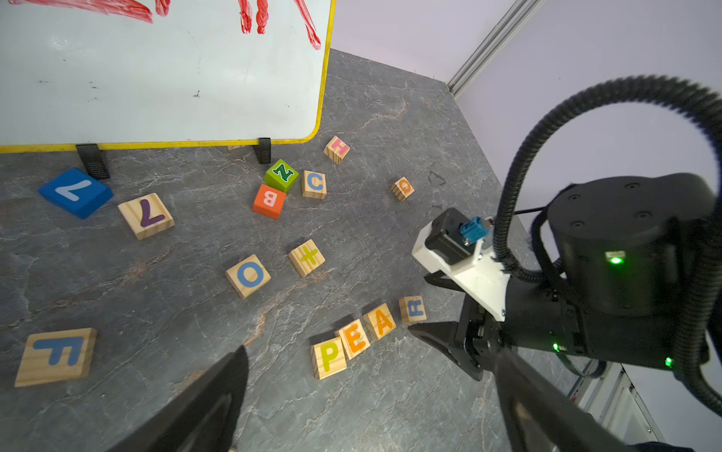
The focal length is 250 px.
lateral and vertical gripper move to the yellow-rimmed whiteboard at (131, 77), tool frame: 20.1 cm left and 9.4 cm up.
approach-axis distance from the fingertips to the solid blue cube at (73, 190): 14.0 cm.
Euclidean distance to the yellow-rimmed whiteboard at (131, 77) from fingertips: 28.9 cm.
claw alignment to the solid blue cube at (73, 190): 24.4 cm left and 1.4 cm up.
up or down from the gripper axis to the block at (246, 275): Down.
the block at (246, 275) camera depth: 25.4 cm.
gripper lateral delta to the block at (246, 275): 11.7 cm left.
